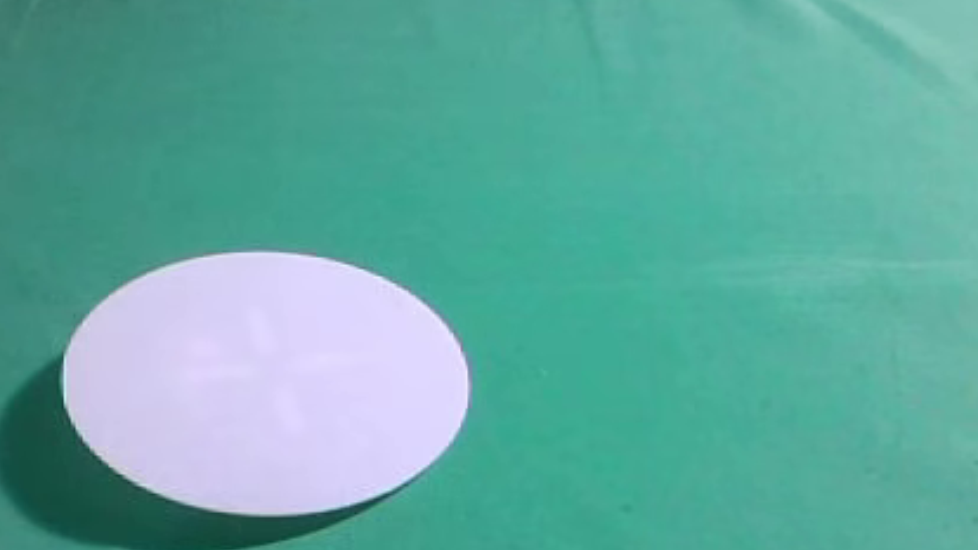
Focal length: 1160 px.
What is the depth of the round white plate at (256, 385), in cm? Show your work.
True size ≈ 11.5 cm
Opposite edges: (64, 384), (468, 384)
Apparent size = 468 - 64 = 404 px
Distance = focal length * true size / apparent size = 1160 * 11.5 / 404 = 33.0 cm
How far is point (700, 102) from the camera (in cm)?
49.2
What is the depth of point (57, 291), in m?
0.388
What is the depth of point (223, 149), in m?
0.466
